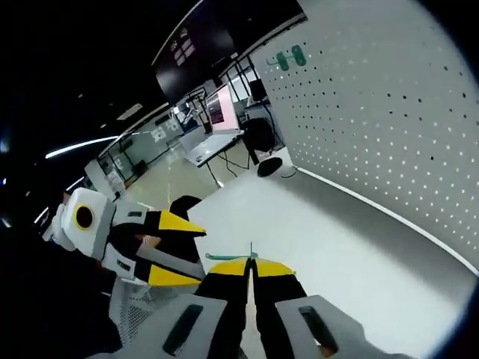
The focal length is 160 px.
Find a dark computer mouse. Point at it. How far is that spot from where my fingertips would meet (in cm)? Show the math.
Where the fingertips would meet: pixel (261, 247), depth ≈ 12.8 cm
Dark computer mouse: pixel (268, 166), depth ≈ 55.7 cm
Ahead = object depth − fingertip depth = 55.7 − 12.8 = 42.9 cm
Right of the fingertips ≈ 5.9 cm
Down from the fingertips ≈ -11.6 cm
Straight-line distance = √(ahead² + right² + down²) = √(42.9² + 5.9² + (-11.6)²) = 44.8 cm
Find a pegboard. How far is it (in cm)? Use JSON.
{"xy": [349, 93], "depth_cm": 18.6}
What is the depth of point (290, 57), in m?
0.233
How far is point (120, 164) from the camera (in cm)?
446.6
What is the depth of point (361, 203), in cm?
28.4
